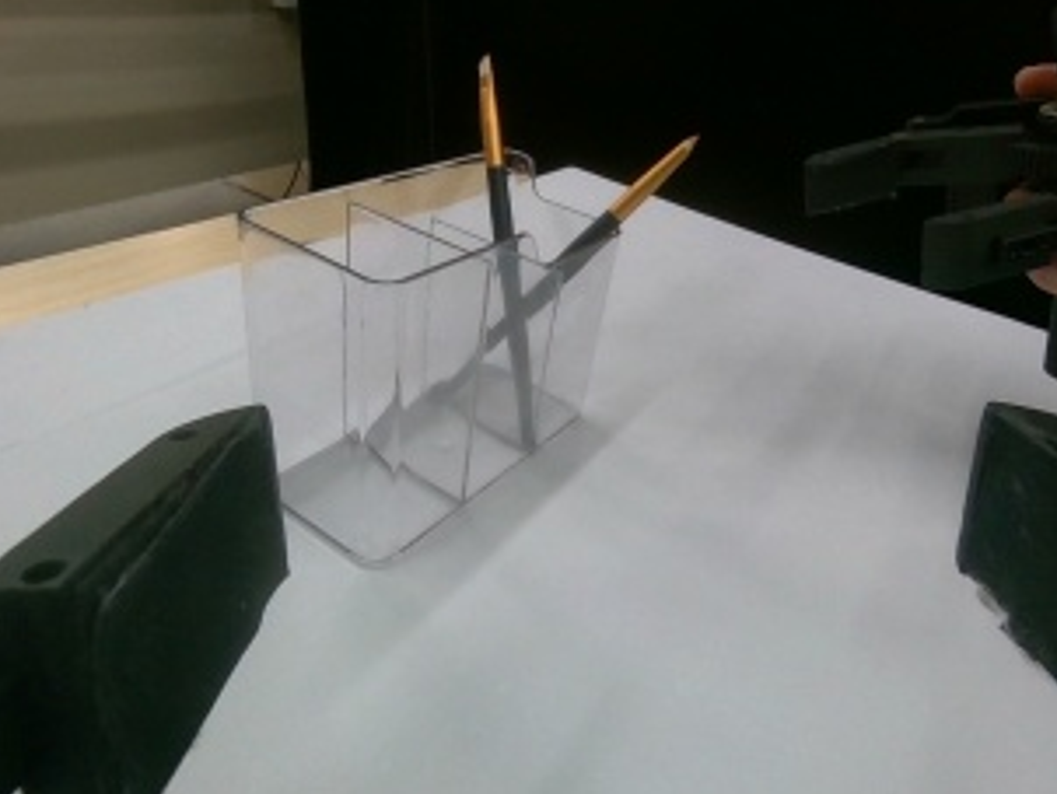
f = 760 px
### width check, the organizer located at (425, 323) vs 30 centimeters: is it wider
No

